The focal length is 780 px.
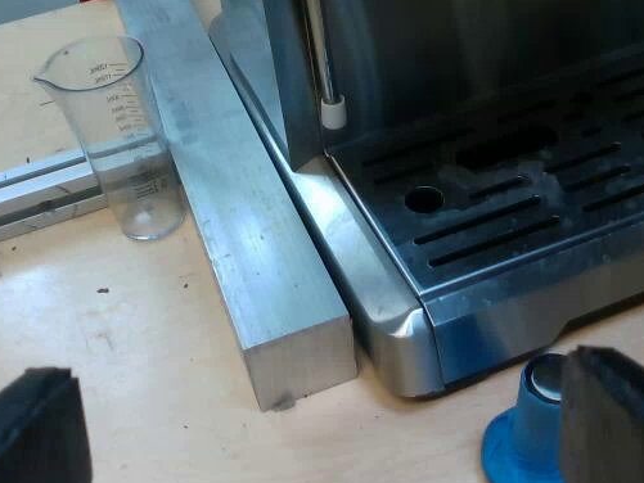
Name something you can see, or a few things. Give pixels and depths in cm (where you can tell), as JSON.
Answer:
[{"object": "clear measuring glass", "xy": [126, 135]}, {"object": "espresso machine", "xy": [498, 57], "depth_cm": 42.3}, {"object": "blue tamper", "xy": [530, 436], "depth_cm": 30.7}, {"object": "thick aluminium bar", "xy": [221, 192], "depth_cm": 41.5}]

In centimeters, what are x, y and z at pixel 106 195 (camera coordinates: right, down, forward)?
(-12.7, -2.7, 45.5)

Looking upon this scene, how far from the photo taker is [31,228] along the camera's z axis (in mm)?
483

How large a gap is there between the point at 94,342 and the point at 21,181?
0.415ft

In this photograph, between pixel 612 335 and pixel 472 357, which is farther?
pixel 612 335

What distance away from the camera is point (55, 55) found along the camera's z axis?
16.32 inches

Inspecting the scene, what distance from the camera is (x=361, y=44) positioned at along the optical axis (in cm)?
38.6

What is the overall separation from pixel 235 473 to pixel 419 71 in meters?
0.222

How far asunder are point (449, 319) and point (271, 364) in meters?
0.083

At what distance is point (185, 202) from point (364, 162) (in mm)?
125

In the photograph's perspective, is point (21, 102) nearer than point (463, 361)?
No

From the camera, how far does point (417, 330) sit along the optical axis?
1.112 ft

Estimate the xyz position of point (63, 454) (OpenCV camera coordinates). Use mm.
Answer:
(-36, 30, 109)

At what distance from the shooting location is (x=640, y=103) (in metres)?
0.421

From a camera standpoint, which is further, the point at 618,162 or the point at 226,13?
the point at 226,13

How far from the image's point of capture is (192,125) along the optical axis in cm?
46.0

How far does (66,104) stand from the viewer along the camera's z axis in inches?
15.66

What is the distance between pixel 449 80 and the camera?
42.1 centimetres
